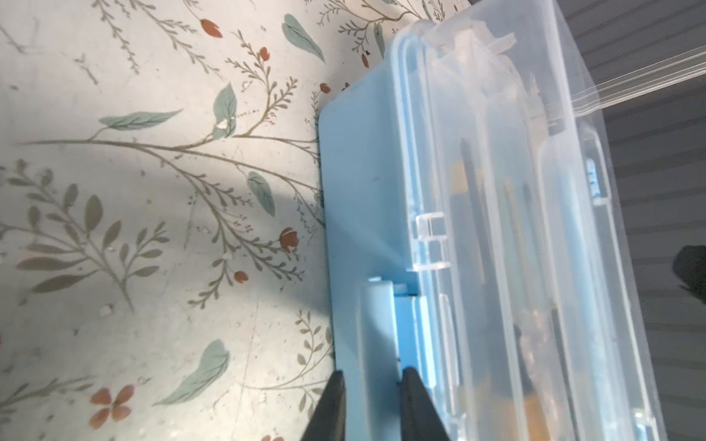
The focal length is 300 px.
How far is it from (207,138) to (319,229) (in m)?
0.07

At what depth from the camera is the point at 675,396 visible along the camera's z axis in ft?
1.67

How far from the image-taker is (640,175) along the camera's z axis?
57.8 centimetres

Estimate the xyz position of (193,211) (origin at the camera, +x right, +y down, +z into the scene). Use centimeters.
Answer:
(-6.8, -0.4, 13.7)

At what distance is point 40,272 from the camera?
105 mm

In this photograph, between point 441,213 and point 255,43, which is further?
point 255,43

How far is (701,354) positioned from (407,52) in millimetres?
738

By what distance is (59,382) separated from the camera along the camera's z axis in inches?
4.11

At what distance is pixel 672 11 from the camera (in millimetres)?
446

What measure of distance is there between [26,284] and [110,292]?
2.1 centimetres

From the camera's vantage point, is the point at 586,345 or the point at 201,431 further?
the point at 201,431

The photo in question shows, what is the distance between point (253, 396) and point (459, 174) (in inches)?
5.05

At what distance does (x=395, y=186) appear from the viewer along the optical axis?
0.14 metres

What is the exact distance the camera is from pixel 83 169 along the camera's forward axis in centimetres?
11.5

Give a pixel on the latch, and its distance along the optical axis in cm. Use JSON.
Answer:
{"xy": [376, 340], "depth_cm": 10.1}

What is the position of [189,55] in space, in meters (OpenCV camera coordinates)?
(-0.075, -0.071, 0.144)

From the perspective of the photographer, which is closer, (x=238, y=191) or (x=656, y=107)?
(x=238, y=191)

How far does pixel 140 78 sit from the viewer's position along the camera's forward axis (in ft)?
0.43
